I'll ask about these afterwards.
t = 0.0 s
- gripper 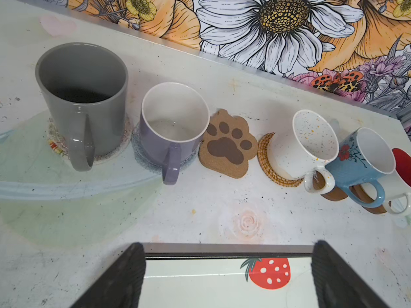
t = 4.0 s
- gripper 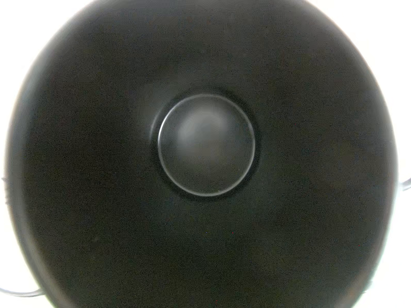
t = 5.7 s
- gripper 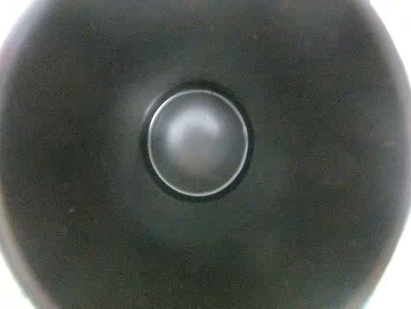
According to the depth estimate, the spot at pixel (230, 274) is 4 inches from the camera.
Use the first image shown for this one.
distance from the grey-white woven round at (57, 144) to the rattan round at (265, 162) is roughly 13 inches
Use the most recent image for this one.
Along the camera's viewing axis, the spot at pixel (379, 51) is 2 inches out.
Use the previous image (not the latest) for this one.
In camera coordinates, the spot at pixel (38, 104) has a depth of 2 inches.
